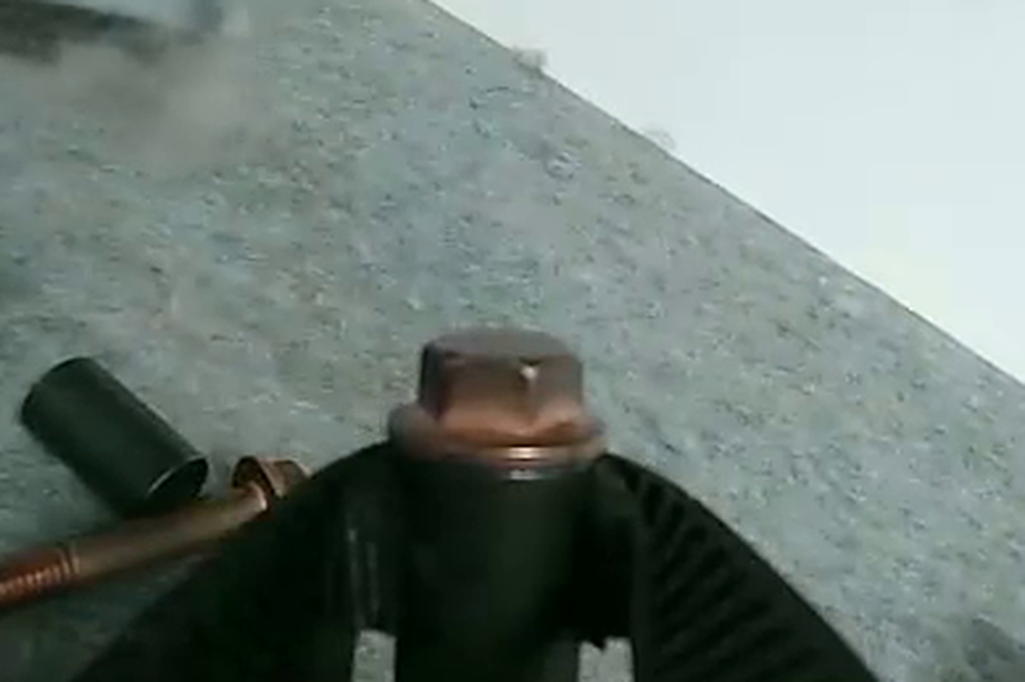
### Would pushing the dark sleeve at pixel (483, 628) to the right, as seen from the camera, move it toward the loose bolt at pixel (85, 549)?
no

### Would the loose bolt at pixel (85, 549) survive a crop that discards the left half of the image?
no

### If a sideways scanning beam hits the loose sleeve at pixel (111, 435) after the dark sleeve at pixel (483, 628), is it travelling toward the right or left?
left

